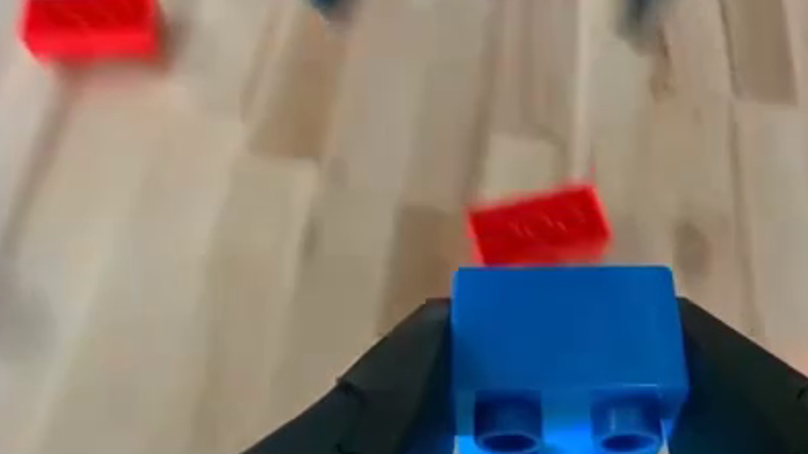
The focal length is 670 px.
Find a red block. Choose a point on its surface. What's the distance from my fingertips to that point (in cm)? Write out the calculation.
Where the fingertips would meet: at (557, 335), depth ~ 11.0 cm
Red block: at (539, 231), depth ~ 31.9 cm
Forward = object depth - fingertip depth = 31.9 - 11.0 = 20.9 cm
Right of the fingertips ~ 1.1 cm
Down from the fingertips ~ -1.4 cm
Straight-line distance = sqrt(forward**2 + right**2 + down**2) = sqrt(20.9**2 + 1.1**2 + (-1.4)**2) = 21.0 cm
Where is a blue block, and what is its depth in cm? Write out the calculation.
Position in the image: (566, 333)
Edge pixels: (455, 403), (681, 403)
Size in pixels = 681 - 455 = 226 px
Actual size ~ 3.0 cm
Depth = focal length * actual size / size in pixels = 670 * 3.0 / 226 = 8.9 cm
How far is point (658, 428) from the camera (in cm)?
9.0
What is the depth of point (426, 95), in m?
0.371
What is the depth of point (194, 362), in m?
0.303
